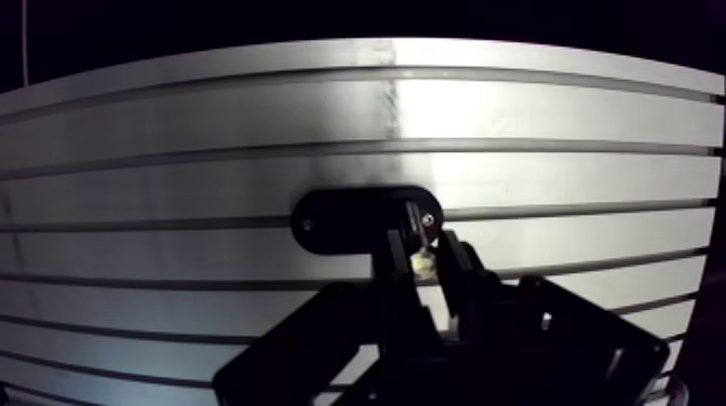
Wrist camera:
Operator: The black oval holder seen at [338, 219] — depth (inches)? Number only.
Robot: 11
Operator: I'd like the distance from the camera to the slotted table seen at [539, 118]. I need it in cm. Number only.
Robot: 27
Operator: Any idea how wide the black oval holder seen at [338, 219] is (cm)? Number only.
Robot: 5
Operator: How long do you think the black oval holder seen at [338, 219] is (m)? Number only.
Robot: 0.10
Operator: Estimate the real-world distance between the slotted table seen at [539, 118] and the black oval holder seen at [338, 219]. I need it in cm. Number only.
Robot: 16
